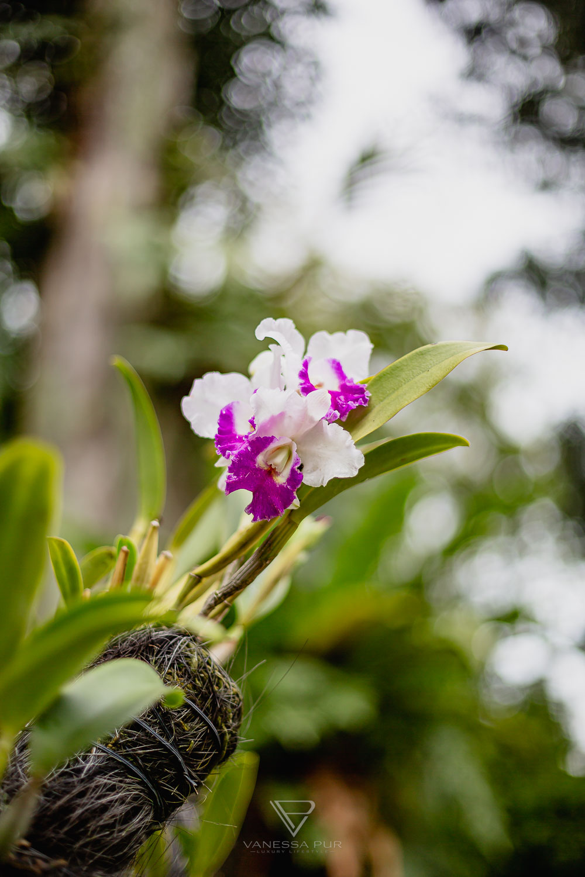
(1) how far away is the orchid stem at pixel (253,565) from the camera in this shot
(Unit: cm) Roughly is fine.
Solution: 40
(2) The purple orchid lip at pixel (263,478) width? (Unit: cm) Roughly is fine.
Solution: 5
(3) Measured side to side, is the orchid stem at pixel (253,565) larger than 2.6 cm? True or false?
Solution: False
